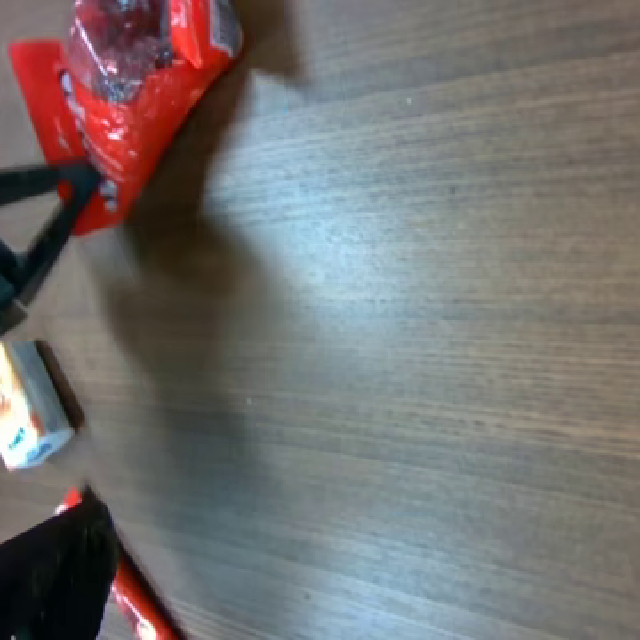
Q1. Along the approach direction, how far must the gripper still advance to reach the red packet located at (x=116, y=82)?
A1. 22.2cm forward.

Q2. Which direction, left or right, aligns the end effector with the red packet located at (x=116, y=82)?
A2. Left.

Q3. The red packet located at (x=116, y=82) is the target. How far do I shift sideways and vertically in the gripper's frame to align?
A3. 13.3cm left; 6.1cm up.

